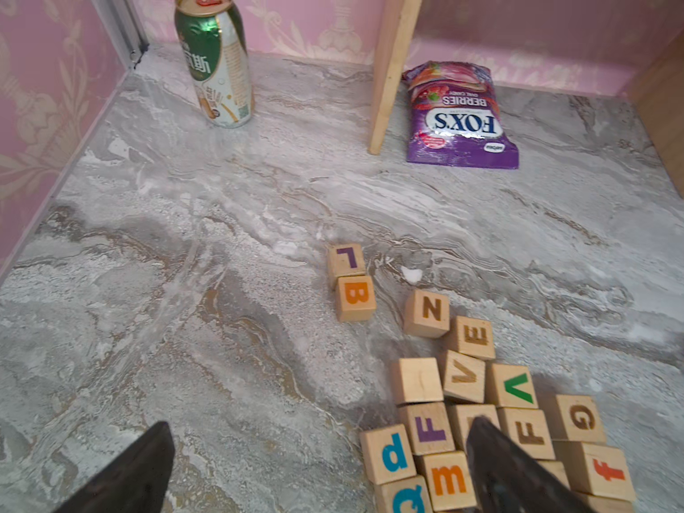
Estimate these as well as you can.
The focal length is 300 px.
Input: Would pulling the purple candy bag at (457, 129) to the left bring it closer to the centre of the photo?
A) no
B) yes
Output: B
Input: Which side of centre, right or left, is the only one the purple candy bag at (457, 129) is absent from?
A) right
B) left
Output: B
